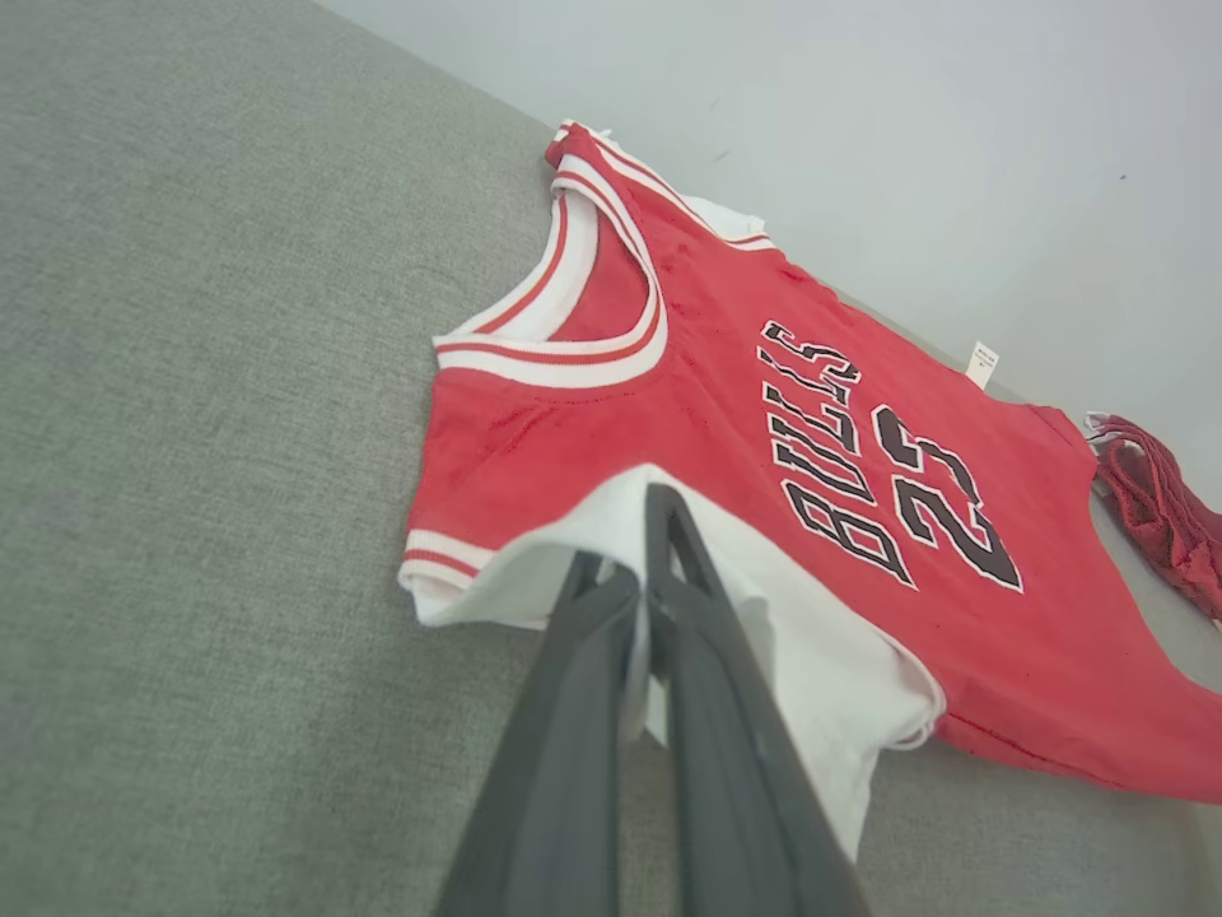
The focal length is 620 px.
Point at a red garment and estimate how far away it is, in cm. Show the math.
Pixel: (1183, 533)
Edge pixels: (1140, 548), (1198, 498)
Apparent span = √((1198 − 1140)² + (548 − 498)²) = 77 px
Physical span ≈ 5.7 cm
Depth = focal length × physical span ÷ apparent span = 620 × 5.7 ÷ 77 = 45.9 cm
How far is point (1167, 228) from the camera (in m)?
0.674
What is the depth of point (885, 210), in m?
0.651
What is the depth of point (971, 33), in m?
0.534
